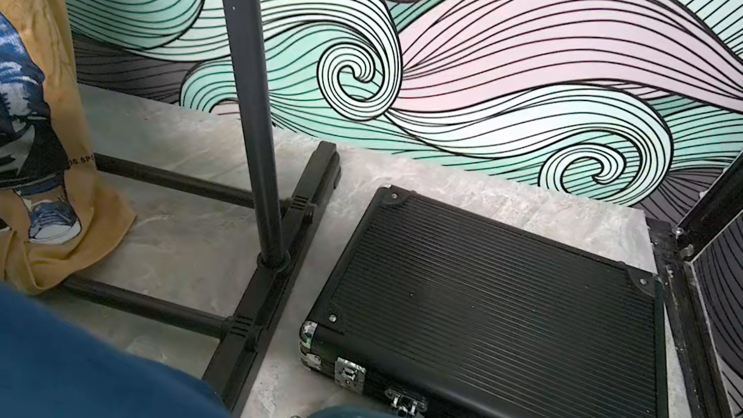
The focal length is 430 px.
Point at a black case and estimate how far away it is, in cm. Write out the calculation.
Pixel: (478, 324)
Edge pixels: (325, 285), (667, 401)
Span in the image = sqrt((667 - 325)^2 + (401 - 285)^2) = 361 px
True span ≈ 29.1 cm
Depth = focal length * true span / span in the image = 430 * 29.1 / 361 = 34.7 cm
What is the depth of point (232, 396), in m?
0.361
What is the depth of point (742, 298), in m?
0.468
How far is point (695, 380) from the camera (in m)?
0.443
